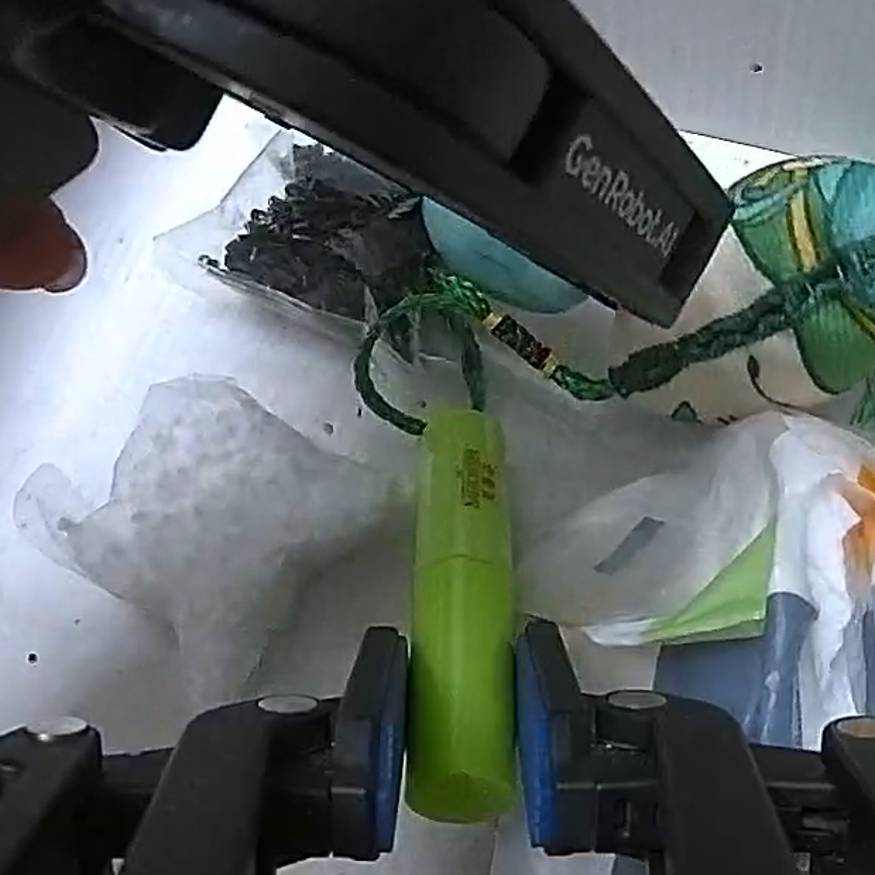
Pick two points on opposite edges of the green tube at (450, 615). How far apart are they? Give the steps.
Physical span ≈ 1.3 cm
Edge pixels: (412, 615), (514, 615)
Span in pixels = 514 − 412 = 102 px
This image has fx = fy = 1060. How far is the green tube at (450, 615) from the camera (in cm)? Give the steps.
Distance from the camera = focal length × physical span ÷ span in pixels = 1060 × 1.3 ÷ 102 = 13.5 cm
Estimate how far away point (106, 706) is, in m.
0.200
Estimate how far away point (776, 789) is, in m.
0.086
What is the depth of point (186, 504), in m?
0.192
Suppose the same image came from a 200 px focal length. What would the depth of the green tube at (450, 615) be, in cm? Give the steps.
Distance from the camera = focal length × physical span ÷ span in pixels = 200 × 1.3 ÷ 102 = 2.5 cm
